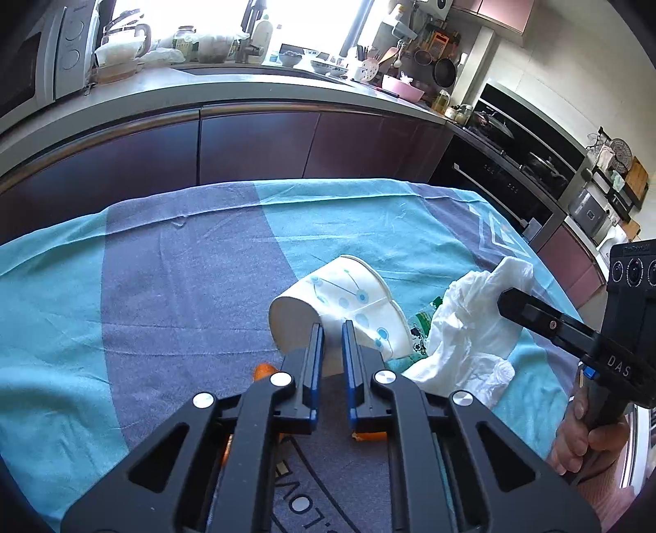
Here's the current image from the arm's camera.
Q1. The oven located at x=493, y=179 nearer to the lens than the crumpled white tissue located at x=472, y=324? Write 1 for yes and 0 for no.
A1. 0

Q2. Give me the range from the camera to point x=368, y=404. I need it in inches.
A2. Around 3 in.

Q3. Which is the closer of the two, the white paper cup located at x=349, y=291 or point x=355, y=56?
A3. The white paper cup located at x=349, y=291.

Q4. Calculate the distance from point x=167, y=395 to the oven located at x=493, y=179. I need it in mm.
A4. Around 1640 mm.

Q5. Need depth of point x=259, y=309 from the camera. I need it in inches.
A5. Around 7 in.

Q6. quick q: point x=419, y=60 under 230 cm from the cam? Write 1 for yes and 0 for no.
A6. 1

